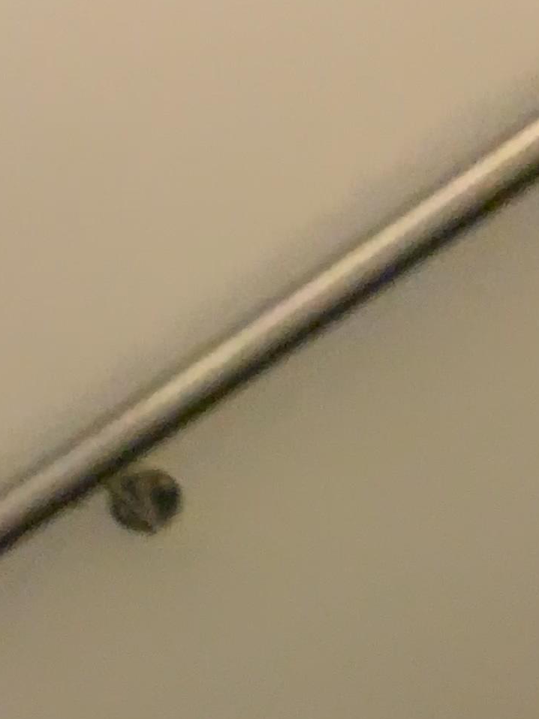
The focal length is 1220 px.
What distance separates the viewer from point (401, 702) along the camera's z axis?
1167 millimetres

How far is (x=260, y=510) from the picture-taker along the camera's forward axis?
1.04m

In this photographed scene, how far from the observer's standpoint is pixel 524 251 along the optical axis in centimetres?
101

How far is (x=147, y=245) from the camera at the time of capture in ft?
3.06

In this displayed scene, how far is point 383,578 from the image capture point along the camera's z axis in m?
1.10

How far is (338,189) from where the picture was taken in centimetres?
95

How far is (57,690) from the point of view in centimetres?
107

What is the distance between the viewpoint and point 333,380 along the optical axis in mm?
1017

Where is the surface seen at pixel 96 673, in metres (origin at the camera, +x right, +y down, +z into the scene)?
(-0.15, 0.28, 1.07)

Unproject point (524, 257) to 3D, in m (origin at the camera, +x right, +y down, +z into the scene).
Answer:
(0.21, -0.08, 1.01)

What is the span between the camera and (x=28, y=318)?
93cm

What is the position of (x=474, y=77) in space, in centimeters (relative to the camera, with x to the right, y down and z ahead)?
(16, -21, 95)
